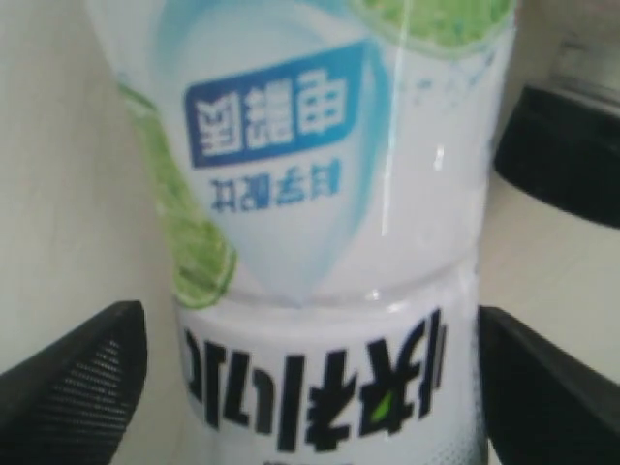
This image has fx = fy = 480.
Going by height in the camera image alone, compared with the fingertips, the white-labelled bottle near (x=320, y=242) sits higher.
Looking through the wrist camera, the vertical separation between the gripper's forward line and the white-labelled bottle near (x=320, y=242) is 0.047 m up.
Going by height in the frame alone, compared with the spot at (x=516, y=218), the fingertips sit lower.
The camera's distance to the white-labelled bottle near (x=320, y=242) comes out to 0.061 m.
